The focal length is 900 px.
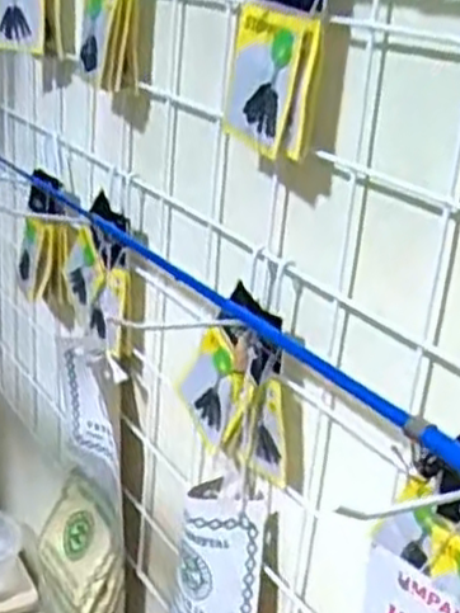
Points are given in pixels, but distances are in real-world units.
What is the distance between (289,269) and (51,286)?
296 millimetres

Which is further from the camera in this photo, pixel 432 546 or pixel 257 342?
pixel 257 342

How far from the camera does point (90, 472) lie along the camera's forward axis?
679 millimetres

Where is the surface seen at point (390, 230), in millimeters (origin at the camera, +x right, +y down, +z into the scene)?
(70, -33, 399)

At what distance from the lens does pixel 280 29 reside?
15.57 inches

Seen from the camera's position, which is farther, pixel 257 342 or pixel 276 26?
pixel 257 342

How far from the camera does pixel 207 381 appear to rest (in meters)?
0.502

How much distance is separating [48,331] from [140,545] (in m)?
0.223

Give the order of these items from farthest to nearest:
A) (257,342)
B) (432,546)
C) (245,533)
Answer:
(245,533)
(257,342)
(432,546)

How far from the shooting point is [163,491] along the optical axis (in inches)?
24.83

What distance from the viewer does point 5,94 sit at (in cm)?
73.8

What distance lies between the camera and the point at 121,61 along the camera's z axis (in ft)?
1.772

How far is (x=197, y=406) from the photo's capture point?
1.688 feet

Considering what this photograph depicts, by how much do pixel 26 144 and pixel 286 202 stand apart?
0.362m

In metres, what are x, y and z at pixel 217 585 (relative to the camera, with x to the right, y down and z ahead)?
(-0.007, 0.157, 0.500)

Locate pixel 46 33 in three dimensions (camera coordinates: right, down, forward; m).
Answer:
(-0.122, -0.180, 0.612)

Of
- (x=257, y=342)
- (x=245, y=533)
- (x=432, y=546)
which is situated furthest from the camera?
(x=245, y=533)

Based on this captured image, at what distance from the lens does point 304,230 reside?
17.46 inches

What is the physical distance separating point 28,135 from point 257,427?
370 millimetres

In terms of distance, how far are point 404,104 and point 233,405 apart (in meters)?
0.187

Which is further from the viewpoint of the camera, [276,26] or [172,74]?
[172,74]

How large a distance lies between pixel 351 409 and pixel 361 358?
2.5 centimetres

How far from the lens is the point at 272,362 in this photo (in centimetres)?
44.8
